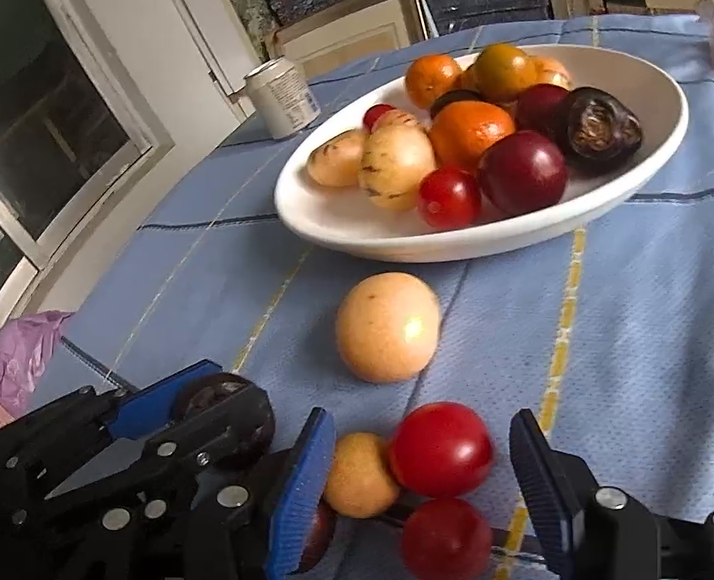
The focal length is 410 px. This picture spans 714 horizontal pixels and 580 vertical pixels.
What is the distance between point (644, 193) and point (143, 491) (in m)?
0.241

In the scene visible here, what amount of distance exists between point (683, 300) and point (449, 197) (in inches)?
4.26

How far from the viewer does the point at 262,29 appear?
1.408 m

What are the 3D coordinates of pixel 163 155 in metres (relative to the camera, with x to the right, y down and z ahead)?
(-0.688, -0.468, 1.264)

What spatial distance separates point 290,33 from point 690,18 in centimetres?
135.9

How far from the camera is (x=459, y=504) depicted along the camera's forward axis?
0.328ft

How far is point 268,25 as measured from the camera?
1421mm

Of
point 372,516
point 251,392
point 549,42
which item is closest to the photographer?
point 372,516

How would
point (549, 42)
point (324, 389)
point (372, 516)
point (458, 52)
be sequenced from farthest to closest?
point (458, 52) > point (549, 42) > point (324, 389) > point (372, 516)

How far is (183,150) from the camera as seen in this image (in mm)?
1311

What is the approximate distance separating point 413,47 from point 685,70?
1.276 ft

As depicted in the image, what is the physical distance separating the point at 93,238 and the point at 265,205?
106.0 cm

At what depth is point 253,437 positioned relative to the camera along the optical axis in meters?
0.146

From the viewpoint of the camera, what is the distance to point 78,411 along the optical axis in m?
0.144

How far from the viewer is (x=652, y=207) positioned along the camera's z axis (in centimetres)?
15.5

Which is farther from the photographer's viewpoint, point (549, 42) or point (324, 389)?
point (549, 42)

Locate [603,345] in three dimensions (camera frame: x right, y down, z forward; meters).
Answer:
(0.088, 0.019, 0.127)

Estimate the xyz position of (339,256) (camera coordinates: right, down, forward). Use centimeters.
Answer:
(-1.0, -1.9, 23.7)

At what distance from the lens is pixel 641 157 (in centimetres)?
15.3

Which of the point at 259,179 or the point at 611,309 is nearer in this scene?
the point at 611,309

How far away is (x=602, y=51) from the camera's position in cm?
22.1

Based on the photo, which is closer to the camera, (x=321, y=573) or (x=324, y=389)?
(x=321, y=573)

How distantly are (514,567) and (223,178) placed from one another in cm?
46.0
